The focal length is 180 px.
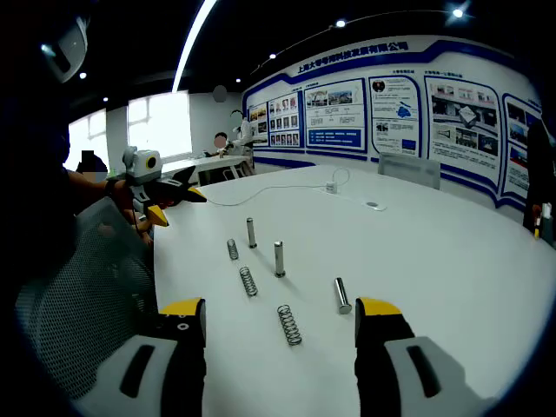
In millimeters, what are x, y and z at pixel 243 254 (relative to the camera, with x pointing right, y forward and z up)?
(-69, 323, -74)

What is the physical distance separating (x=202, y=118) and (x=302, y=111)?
8.871 feet

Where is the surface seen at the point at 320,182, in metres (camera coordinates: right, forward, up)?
(0.176, 0.821, 0.149)

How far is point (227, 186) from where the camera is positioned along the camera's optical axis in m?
0.816

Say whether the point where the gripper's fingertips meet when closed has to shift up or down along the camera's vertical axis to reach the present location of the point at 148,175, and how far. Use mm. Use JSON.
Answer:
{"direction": "up", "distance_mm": 135}

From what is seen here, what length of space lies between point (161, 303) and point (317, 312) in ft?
0.722

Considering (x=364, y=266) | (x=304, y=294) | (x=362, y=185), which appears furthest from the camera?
(x=362, y=185)

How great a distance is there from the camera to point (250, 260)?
308 mm

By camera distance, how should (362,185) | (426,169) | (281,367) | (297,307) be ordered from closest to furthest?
(281,367) → (297,307) → (362,185) → (426,169)

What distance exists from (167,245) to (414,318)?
474 millimetres

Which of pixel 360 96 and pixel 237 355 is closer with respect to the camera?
pixel 237 355

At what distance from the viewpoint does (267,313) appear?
0.204 m

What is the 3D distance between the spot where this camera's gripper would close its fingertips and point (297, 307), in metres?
0.103

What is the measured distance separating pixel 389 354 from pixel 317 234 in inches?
13.47

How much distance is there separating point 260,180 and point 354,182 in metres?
0.464

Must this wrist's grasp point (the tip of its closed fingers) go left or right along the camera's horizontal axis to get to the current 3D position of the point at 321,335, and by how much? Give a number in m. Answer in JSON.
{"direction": "right", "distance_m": 0.040}

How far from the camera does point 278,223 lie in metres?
0.440

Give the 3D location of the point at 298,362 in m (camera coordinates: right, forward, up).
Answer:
(0.017, 0.139, -0.149)

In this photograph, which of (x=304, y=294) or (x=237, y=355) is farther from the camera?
(x=304, y=294)

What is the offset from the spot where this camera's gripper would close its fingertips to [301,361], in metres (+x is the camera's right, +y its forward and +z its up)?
(0.015, 0.014, -0.087)

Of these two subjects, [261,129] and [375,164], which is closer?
[375,164]

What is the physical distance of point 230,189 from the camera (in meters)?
0.751

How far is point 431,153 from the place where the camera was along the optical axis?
1.480 metres

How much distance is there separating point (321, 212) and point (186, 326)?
457 millimetres

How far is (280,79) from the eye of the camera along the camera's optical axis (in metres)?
3.010

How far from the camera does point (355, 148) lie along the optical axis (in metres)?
2.333

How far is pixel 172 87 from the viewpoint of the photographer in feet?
9.989
